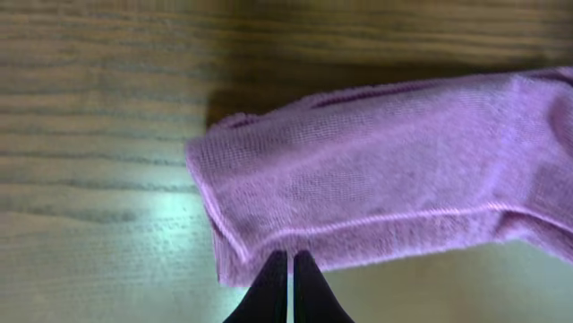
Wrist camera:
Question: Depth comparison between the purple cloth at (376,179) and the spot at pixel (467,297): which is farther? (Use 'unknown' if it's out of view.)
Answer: The spot at pixel (467,297)

